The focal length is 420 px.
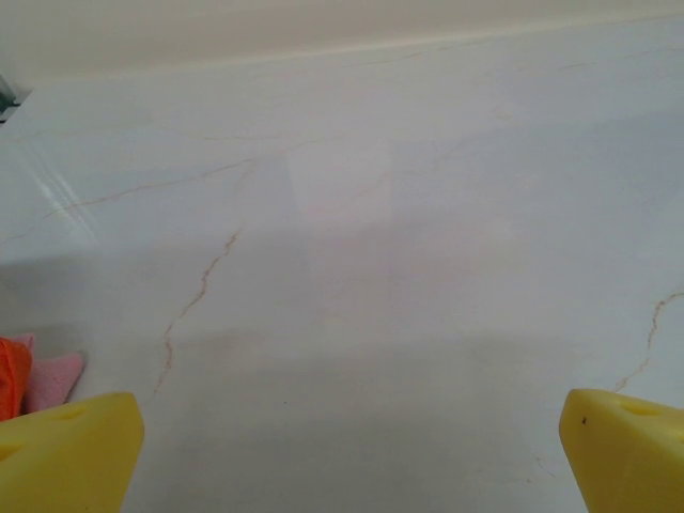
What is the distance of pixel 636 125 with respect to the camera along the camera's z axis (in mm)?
273

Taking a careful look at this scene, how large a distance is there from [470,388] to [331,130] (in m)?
0.200

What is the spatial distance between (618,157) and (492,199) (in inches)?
3.51

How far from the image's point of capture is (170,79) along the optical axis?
0.371m

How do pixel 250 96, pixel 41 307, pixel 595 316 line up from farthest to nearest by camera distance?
pixel 250 96
pixel 41 307
pixel 595 316

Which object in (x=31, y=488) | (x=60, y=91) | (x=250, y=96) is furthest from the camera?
(x=60, y=91)

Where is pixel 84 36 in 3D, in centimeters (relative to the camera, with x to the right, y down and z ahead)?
(-23.4, -19.9, 37.8)

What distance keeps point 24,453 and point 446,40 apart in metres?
0.417

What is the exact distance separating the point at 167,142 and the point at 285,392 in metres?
0.217

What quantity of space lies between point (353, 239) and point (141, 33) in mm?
313

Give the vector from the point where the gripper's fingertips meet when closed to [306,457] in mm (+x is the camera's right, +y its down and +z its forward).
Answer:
(-15, 39, 60)

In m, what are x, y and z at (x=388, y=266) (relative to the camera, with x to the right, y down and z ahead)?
(0.023, 0.005, 0.210)

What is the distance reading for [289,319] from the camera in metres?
0.194

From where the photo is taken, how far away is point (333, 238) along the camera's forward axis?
0.739 feet

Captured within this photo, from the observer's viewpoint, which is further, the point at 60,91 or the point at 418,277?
the point at 60,91

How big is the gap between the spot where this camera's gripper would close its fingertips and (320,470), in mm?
71

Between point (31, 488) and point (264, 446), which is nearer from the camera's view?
point (31, 488)

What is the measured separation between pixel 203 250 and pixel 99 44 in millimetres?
289

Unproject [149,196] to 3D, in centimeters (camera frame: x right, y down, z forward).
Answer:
(-12.1, -3.7, 26.2)

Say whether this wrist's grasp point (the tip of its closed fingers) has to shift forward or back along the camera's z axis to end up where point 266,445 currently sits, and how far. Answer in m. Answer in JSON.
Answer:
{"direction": "forward", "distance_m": 0.064}

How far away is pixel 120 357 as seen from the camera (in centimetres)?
18.7

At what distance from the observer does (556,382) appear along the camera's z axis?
0.539ft

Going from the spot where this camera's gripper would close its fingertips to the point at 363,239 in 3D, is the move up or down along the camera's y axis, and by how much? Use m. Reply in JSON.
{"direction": "up", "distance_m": 0.043}

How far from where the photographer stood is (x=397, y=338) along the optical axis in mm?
183

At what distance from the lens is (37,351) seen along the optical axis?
0.192 m

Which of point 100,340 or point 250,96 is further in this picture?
point 250,96

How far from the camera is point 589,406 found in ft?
0.276
